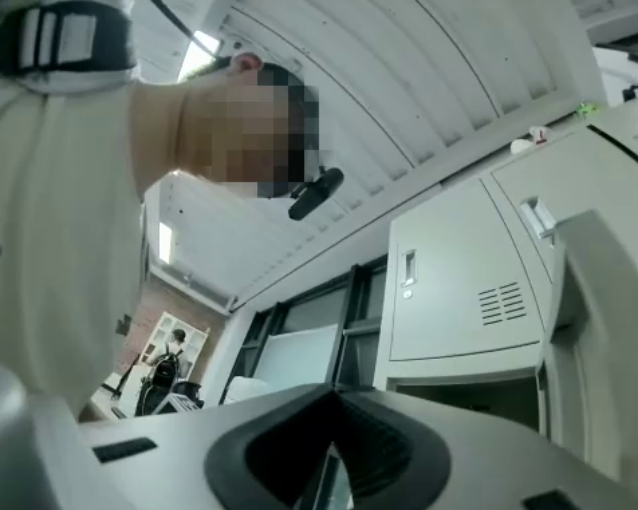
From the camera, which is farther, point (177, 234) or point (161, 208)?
point (177, 234)

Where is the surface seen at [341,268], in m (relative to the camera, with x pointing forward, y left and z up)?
(2.069, -0.227, -0.136)

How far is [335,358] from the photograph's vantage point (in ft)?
4.39

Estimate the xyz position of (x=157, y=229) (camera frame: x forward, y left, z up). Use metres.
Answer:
(2.613, 2.384, 0.439)

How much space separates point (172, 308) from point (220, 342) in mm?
1213

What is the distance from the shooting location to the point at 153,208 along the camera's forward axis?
90.38 inches

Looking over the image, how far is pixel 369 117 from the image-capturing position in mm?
1257

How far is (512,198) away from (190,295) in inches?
187.61

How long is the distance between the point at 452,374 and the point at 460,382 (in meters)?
0.03

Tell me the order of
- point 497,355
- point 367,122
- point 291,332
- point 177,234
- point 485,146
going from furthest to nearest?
1. point 177,234
2. point 291,332
3. point 367,122
4. point 485,146
5. point 497,355

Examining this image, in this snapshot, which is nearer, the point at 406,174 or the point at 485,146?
the point at 485,146

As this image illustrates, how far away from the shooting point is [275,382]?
6.255 ft

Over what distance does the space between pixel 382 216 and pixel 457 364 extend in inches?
56.67

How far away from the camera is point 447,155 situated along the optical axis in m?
1.19

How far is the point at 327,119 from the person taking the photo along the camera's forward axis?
1.35 m

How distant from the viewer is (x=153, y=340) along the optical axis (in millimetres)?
2994

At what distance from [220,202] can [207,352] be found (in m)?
3.12

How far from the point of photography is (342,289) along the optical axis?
2.11 m

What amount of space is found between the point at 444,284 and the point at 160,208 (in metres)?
3.14

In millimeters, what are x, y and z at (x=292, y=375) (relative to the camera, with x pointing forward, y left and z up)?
(1752, 272, -1166)

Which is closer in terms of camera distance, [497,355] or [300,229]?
[497,355]

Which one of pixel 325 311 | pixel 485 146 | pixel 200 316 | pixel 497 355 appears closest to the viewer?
pixel 497 355

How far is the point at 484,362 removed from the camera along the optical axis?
0.20 m
